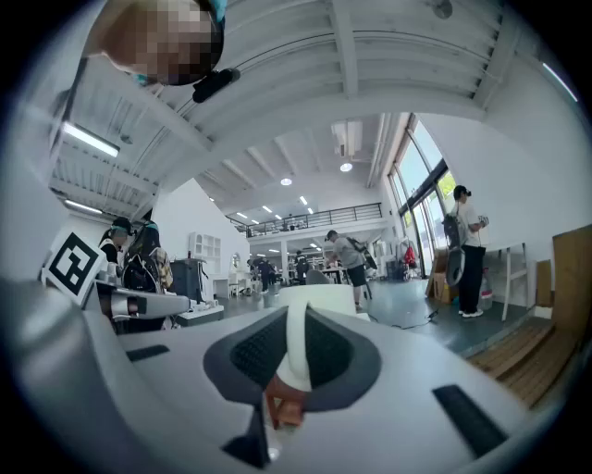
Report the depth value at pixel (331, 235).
Roughly 2659 millimeters.
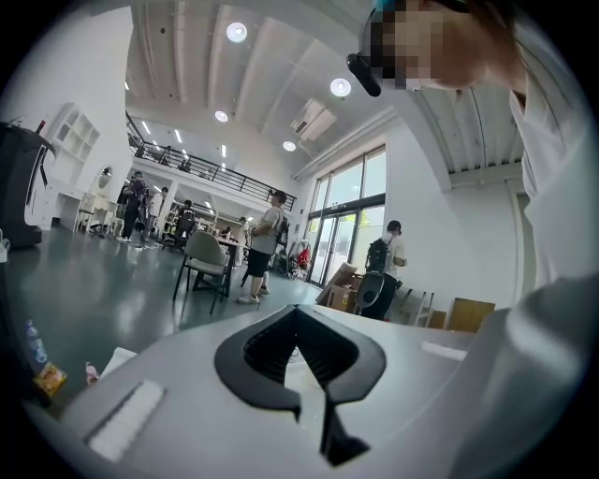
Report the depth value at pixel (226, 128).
Roughly 5114 millimeters.
